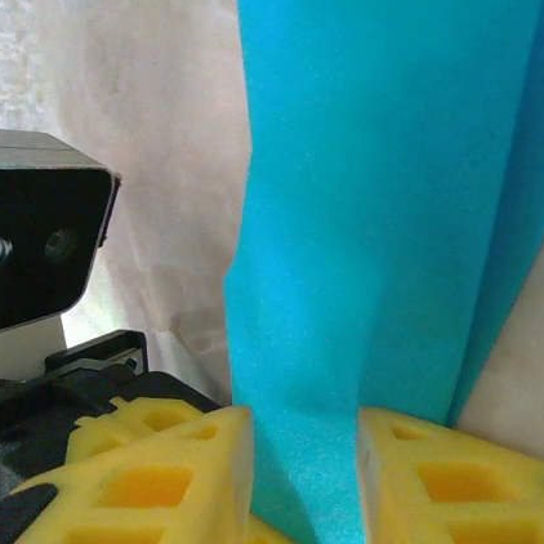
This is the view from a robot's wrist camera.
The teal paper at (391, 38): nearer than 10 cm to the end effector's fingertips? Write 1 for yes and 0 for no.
1
